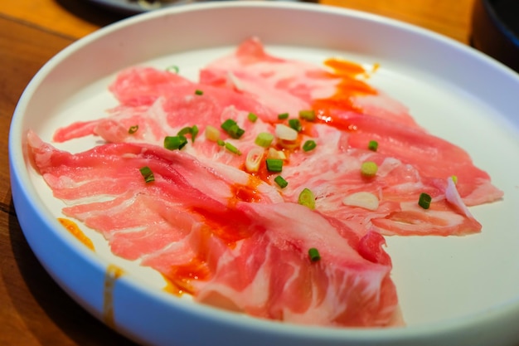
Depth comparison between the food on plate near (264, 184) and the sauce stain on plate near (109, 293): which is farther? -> the food on plate
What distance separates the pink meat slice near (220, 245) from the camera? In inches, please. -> 10.4 inches
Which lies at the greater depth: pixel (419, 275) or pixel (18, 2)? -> pixel (18, 2)
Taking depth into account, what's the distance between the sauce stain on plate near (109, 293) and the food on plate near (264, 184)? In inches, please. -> 3.1 inches
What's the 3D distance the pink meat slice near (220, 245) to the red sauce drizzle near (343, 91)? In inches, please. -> 5.0 inches
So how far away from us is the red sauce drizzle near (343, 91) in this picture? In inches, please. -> 14.3 inches
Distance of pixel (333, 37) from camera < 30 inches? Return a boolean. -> true
